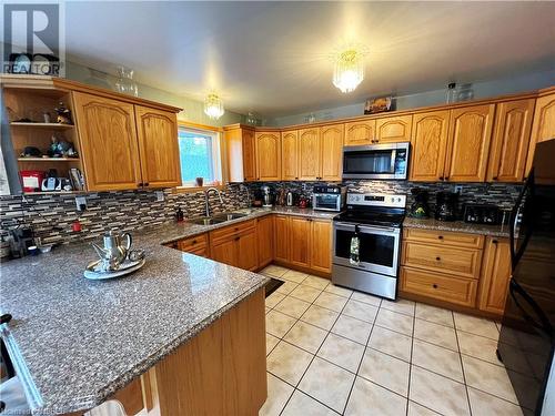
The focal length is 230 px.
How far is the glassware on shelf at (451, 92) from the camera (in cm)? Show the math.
Edge pixels: (452, 81), (450, 103)
Real span ≈ 24.0 cm
Span in the image = √((452 - 450)² + (103 - 81)²) = 22 px
Distance = focal length × real span / span in the image = 230 × 24.0 / 22 = 250.9 cm
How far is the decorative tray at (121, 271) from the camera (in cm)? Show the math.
Edge pixels: (84, 270), (141, 268)
Real span ≈ 33.7 cm
Span in the image = √((141 - 84)² + (270 - 268)²) = 57 px
Distance = focal length × real span / span in the image = 230 × 33.7 / 57 = 136.0 cm
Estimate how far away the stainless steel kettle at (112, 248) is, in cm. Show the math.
Edge pixels: (111, 230), (111, 270)
Real span ≈ 24.5 cm
Span in the image = 270 - 230 = 40 px
Distance = focal length × real span / span in the image = 230 × 24.5 / 40 = 140.9 cm
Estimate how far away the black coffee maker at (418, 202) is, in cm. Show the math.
Edge pixels: (421, 187), (419, 217)
Real span ≈ 35.9 cm
Span in the image = √((421 - 419)² + (217 - 187)²) = 30 px
Distance = focal length × real span / span in the image = 230 × 35.9 / 30 = 275.2 cm
